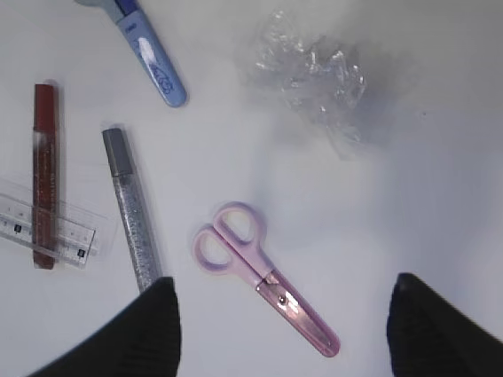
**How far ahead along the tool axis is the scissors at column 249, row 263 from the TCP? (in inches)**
Looks like 5.9 in.

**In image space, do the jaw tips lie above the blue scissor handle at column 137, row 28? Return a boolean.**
False.

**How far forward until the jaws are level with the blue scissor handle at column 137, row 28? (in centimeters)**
21.6 cm ahead.

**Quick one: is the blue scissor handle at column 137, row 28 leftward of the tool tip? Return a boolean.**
True

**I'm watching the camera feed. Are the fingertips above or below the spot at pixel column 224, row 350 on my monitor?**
The fingertips appear above the spot at pixel column 224, row 350 in the shot.

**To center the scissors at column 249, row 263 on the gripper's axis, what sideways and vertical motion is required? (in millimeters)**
It's 19 mm left and 90 mm down in the gripper's frame.

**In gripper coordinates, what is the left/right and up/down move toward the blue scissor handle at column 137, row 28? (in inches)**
Go 3.6 in left and 2.1 in up.

